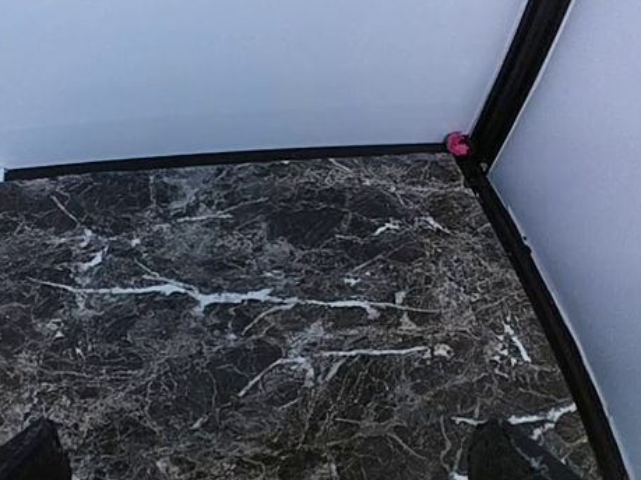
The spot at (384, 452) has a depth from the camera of three hundred seven millimetres.
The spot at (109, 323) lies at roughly three hundred twenty-seven millimetres from the camera.
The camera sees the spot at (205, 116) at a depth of four hundred forty-four millimetres.
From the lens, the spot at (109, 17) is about three hundred thirty-five millimetres away.
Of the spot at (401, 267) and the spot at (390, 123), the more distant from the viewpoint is the spot at (390, 123).
